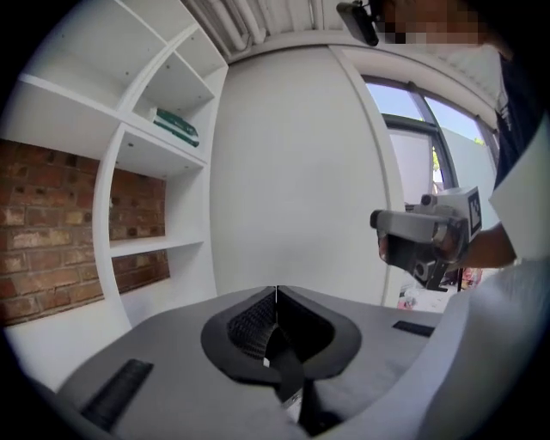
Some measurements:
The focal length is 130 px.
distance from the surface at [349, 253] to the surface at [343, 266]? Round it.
Estimated: 7 cm.
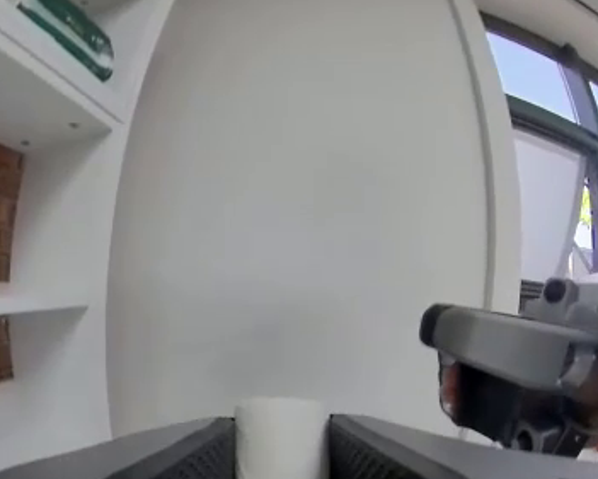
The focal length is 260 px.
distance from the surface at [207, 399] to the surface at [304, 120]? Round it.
Estimated: 77 cm.
